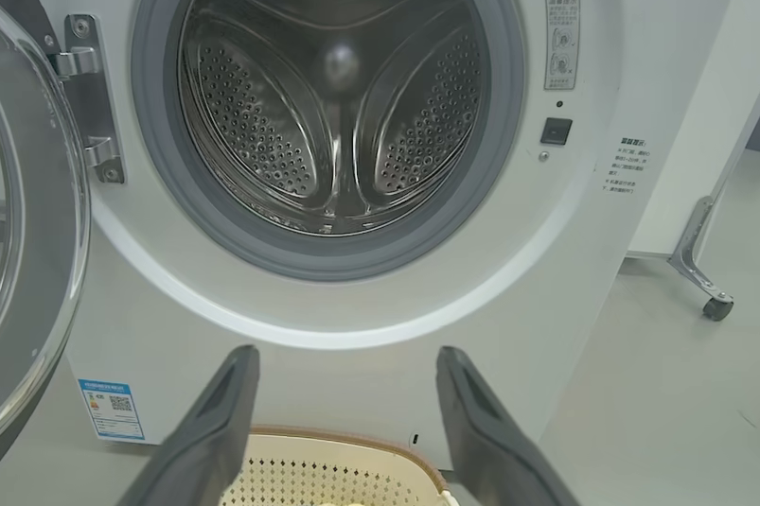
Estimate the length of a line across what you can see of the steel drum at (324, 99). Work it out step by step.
Physical size ≈ 25.9 cm
Edge pixels: (182, 96), (479, 104)
Apparent size = √((479 - 182)² + (104 - 96)²) = 297 px
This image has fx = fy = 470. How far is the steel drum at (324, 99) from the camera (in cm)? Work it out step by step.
Distance from the camera = focal length · physical size / apparent size = 470 · 25.9 / 297 = 41.0 cm
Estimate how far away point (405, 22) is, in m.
0.394
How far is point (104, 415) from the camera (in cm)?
60.0
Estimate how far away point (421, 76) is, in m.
0.412
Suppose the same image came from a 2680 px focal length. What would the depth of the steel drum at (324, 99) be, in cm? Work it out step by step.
Distance from the camera = focal length · physical size / apparent size = 2680 · 25.9 / 297 = 233.7 cm
